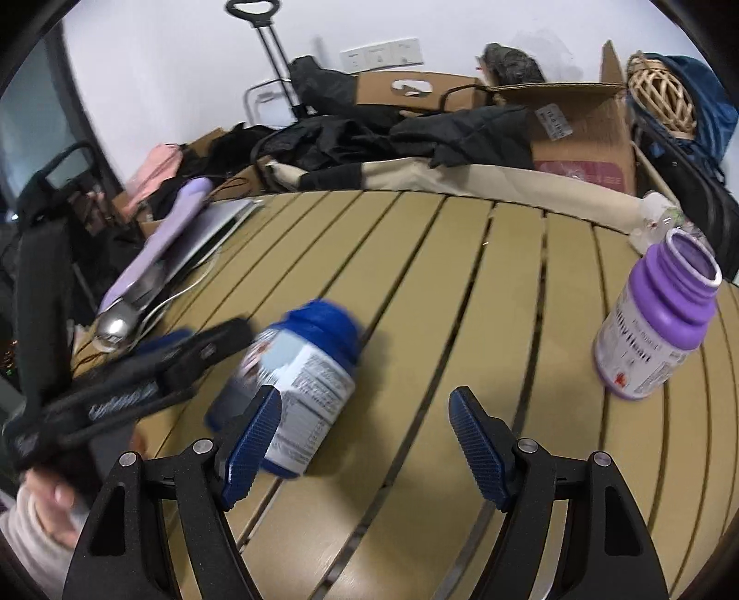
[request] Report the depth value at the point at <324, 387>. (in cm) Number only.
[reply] 14.0
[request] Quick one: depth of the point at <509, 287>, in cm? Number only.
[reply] 20.1
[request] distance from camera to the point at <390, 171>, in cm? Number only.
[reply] 36.2
